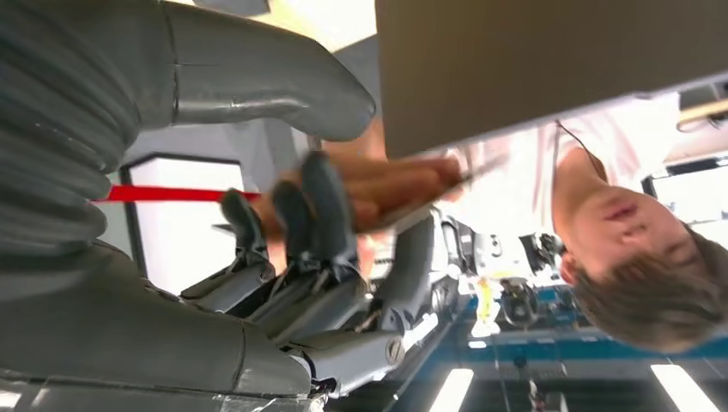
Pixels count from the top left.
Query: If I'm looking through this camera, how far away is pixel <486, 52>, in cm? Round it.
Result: ~21 cm
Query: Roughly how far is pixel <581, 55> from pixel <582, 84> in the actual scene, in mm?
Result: ~16 mm
